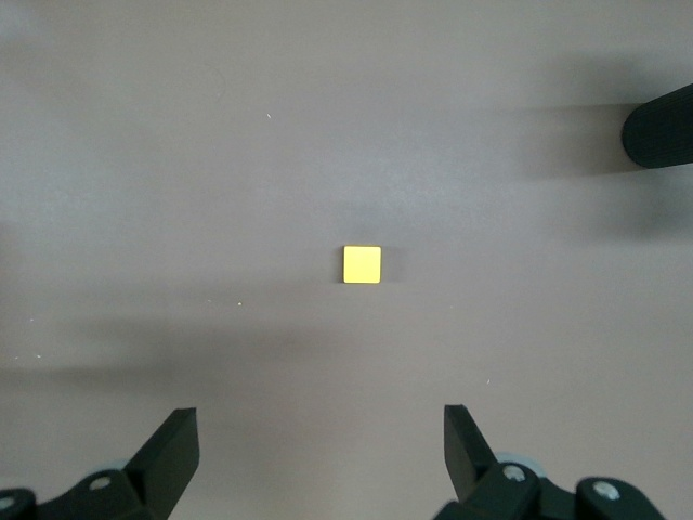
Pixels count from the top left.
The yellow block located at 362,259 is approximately 5.0 centimeters in width.
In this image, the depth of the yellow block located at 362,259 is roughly 56.5 centimeters.
